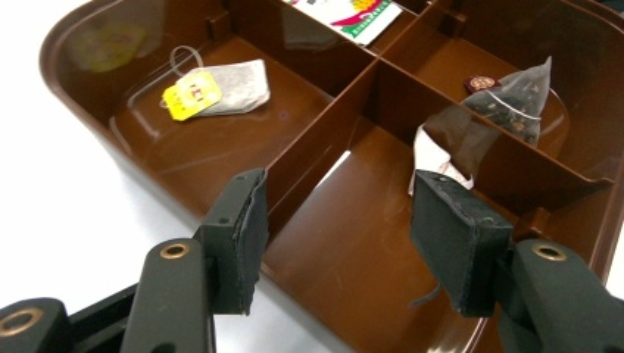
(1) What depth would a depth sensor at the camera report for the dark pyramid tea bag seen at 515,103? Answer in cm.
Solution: 20.4 centimetres
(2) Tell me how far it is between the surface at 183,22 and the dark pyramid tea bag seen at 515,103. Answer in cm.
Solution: 22.2 centimetres
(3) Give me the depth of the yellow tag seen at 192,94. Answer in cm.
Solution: 20.1 centimetres
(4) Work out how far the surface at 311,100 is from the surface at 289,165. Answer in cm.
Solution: 7.7 centimetres
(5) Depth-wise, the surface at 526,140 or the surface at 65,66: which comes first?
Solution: The surface at 65,66
